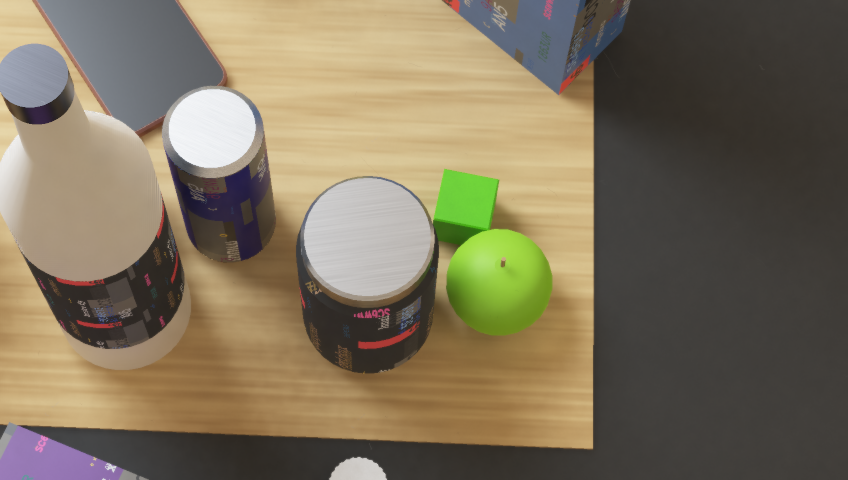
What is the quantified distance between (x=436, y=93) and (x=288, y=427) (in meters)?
0.23

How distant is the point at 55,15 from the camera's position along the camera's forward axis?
108.9 cm

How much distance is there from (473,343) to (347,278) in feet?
0.47

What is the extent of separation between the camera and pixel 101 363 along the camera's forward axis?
3.314 feet

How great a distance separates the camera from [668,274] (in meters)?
1.05

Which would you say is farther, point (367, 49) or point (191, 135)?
point (367, 49)

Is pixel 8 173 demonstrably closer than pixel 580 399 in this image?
Yes

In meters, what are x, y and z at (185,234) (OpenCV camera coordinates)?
(-0.140, -0.003, 1.048)

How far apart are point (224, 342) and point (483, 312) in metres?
0.15

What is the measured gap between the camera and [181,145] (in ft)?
3.03

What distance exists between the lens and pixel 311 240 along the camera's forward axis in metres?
0.92

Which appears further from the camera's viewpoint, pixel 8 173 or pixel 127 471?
pixel 127 471

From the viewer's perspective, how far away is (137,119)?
1.06 m

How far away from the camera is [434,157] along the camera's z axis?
1.07 metres

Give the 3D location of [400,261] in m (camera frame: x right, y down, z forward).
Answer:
(-0.012, 0.011, 0.912)

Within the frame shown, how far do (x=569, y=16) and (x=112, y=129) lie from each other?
289mm

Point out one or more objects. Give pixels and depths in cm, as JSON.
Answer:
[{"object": "can", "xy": [220, 172], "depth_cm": 92.0}, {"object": "jar", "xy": [367, 274], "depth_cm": 90.9}]

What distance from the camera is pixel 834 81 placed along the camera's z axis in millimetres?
1098
